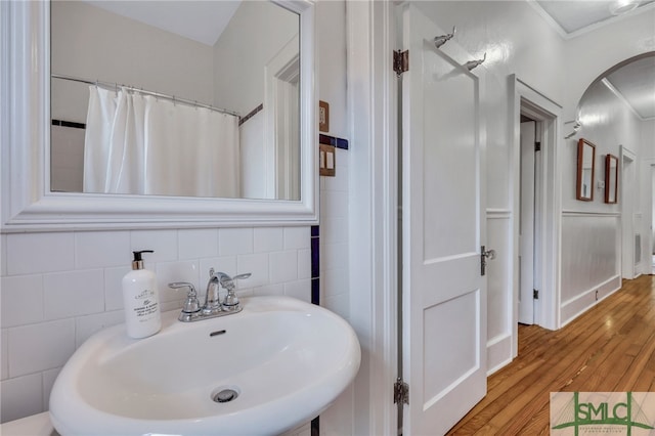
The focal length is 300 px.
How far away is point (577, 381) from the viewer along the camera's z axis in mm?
1842

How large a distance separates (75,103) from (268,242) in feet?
1.96

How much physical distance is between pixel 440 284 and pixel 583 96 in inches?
105

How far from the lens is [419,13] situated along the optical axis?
3.99 feet

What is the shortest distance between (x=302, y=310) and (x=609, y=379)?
220 centimetres

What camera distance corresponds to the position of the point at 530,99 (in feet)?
7.23

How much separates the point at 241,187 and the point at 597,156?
164 inches

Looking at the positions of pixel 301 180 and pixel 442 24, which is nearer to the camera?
pixel 301 180

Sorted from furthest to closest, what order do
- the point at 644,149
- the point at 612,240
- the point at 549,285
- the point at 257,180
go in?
1. the point at 644,149
2. the point at 612,240
3. the point at 549,285
4. the point at 257,180

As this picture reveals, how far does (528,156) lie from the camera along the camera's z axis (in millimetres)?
2611

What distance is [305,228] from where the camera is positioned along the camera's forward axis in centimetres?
106

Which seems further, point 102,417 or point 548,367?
point 548,367

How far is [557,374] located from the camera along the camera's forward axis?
1.94 meters

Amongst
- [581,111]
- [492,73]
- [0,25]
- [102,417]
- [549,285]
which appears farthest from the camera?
[581,111]

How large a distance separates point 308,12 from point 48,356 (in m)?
1.23

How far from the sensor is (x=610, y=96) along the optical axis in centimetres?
369

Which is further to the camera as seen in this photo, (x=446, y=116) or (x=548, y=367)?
(x=548, y=367)

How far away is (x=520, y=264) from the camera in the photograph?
267 cm

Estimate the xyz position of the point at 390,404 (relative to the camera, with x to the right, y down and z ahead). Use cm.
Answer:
(25, 75, 120)

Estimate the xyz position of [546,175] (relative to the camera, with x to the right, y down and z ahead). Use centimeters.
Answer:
(184, -36, 249)

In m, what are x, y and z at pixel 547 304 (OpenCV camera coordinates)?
(1.90, 0.75, 2.56)

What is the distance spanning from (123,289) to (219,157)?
0.46 m

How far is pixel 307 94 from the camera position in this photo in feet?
3.46
